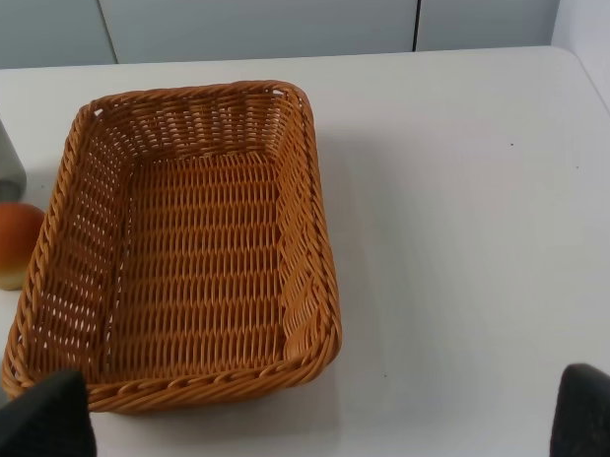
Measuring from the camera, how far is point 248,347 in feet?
1.351

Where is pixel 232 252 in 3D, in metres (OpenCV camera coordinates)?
(-0.058, 0.019, 0.470)

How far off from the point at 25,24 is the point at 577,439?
852 mm

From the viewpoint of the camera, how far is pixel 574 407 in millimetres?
110

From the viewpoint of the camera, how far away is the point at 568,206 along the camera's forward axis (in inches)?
19.88

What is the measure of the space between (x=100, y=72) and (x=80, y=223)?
0.286m

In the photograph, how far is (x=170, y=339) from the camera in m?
0.419

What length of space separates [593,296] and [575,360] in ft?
0.197

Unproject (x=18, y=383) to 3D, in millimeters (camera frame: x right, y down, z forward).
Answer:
(-159, 86, 330)

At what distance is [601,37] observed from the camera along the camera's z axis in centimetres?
60.2

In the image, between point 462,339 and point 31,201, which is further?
point 31,201

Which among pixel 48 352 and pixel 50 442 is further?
pixel 48 352

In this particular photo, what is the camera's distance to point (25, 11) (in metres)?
0.773

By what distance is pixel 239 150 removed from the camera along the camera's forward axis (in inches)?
21.78

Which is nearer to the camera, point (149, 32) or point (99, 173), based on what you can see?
point (99, 173)

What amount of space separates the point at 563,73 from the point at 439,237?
276mm

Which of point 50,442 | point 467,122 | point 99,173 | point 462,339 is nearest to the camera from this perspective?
point 50,442

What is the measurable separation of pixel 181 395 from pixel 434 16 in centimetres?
60.0

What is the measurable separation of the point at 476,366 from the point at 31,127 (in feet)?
1.583

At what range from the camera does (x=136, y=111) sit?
52.4 cm

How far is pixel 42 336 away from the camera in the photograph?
0.367 meters

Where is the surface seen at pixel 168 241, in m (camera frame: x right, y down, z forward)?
(-0.111, 0.011, 0.481)

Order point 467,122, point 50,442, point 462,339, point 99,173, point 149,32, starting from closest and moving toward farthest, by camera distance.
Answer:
point 50,442, point 462,339, point 99,173, point 467,122, point 149,32
